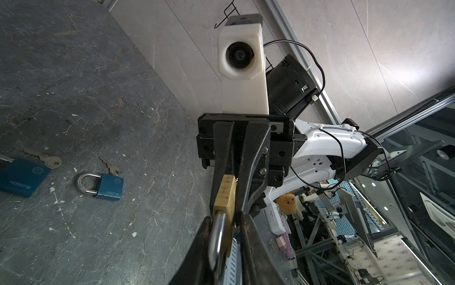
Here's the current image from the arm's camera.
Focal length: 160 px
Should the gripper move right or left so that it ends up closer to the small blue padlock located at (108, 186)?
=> left
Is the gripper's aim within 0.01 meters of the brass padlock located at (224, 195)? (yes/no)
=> no
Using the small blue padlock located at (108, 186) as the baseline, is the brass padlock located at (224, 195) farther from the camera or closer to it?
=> closer
